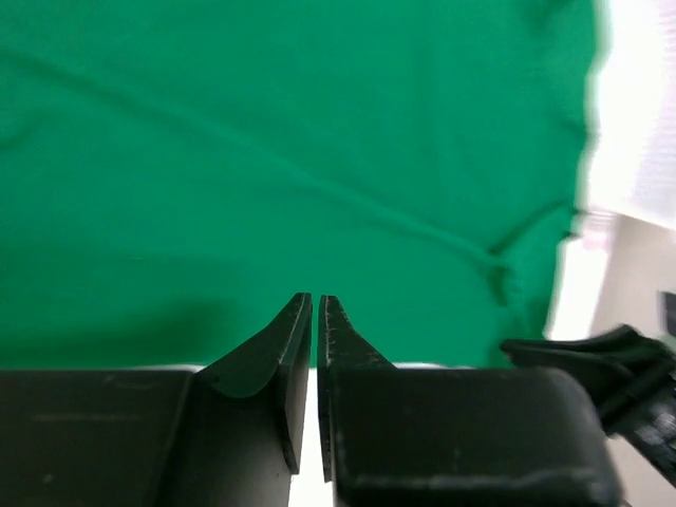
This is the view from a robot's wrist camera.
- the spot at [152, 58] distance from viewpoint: 14.4 cm
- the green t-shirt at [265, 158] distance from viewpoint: 18.4 cm
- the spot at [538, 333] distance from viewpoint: 46.8 cm
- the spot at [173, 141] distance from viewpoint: 15.6 cm
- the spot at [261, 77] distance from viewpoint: 17.3 cm
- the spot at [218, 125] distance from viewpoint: 16.6 cm
